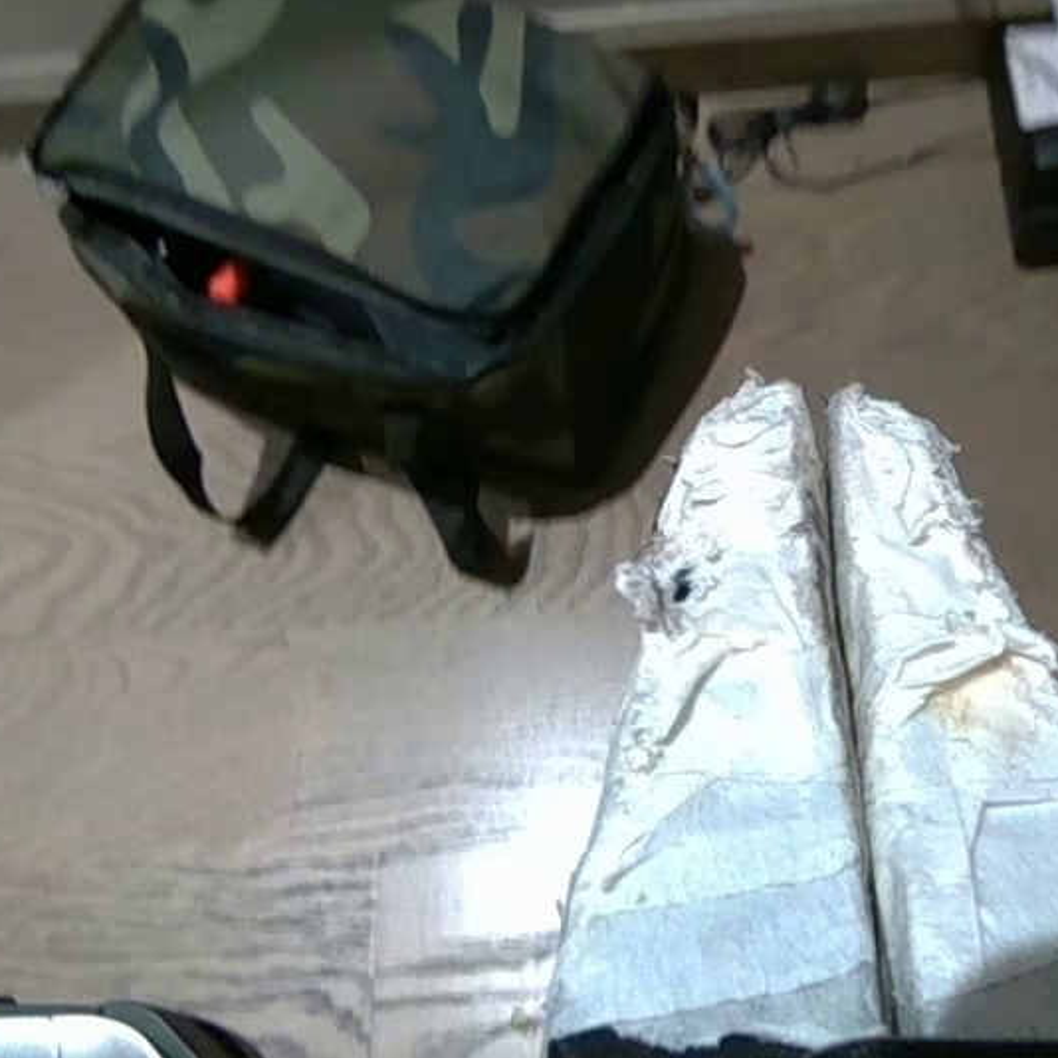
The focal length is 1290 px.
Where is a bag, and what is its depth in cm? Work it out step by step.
Pixel: (361, 163)
Opposite edges: (34, 147), (648, 372)
Span in the image = sqrt((648 - 34)^2 + (372 - 147)^2) = 654 px
Real span: about 34.9 cm
Depth = focal length * real span / span in the image = 1290 * 34.9 / 654 = 68.8 cm
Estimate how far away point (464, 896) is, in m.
0.68
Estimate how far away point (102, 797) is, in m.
0.71
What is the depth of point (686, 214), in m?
0.73
